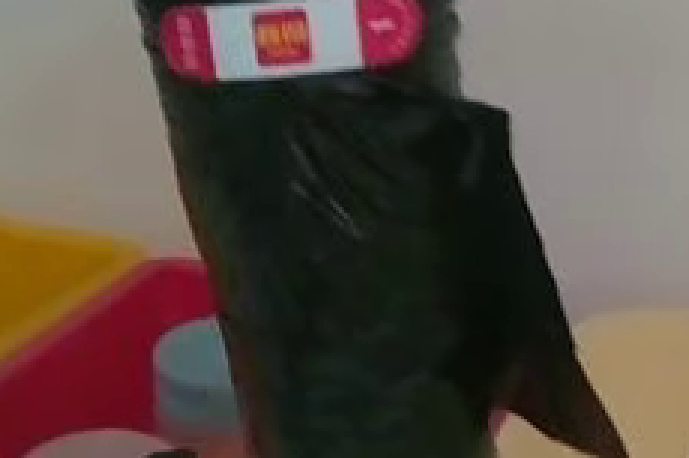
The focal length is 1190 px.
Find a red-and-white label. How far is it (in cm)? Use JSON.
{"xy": [375, 25], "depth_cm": 15.6}
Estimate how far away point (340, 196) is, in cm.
16.2
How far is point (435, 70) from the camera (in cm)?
16.2
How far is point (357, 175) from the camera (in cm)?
16.1
